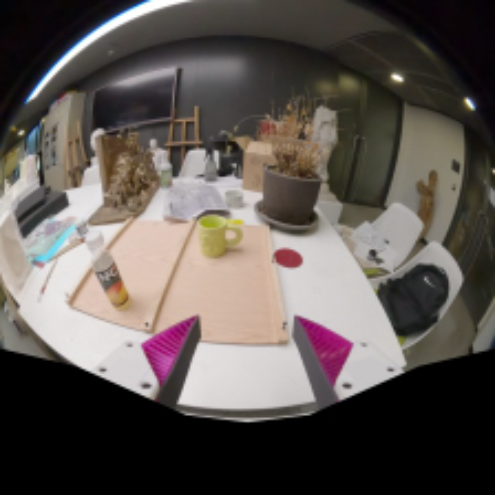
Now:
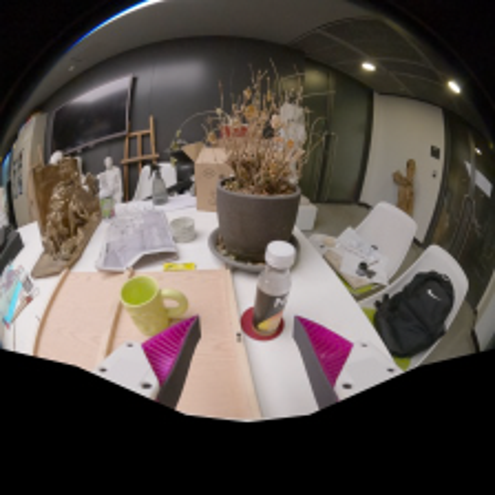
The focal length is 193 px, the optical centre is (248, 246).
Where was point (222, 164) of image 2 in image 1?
[266, 155]
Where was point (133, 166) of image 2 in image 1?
[176, 150]
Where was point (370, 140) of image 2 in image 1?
[398, 148]
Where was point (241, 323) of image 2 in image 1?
[274, 256]
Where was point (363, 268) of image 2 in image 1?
[373, 254]
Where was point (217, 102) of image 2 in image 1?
[259, 100]
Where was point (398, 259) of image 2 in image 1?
[405, 253]
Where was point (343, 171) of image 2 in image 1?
[371, 174]
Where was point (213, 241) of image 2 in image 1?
[257, 208]
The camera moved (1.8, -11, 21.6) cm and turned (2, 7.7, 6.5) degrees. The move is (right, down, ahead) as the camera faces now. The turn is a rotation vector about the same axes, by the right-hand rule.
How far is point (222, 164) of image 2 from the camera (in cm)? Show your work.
In image 1: (266, 155)
Lens distortion: too large to triangulate
Depth ≈ 70.9 cm
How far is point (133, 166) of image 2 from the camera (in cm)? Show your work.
In image 1: (176, 150)
Lens distortion: too large to triangulate
Depth ≈ 203.6 cm
